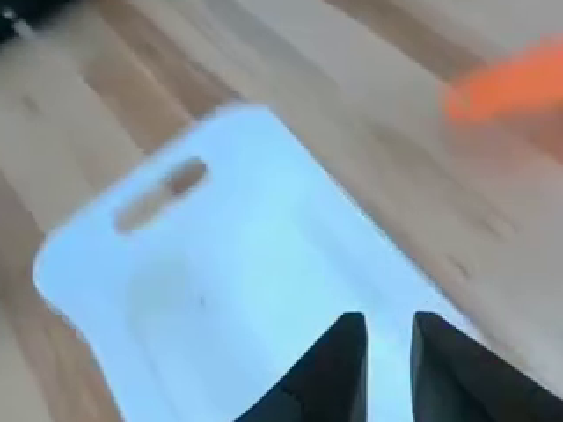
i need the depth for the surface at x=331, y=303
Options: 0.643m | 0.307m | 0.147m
0.307m
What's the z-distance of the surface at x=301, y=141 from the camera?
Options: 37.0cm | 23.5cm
37.0cm
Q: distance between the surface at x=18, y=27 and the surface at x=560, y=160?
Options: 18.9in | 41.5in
18.9in
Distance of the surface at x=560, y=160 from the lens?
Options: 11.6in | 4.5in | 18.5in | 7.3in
11.6in
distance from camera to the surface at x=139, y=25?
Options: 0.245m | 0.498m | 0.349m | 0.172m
0.498m
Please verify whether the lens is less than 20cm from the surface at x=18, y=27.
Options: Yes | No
No
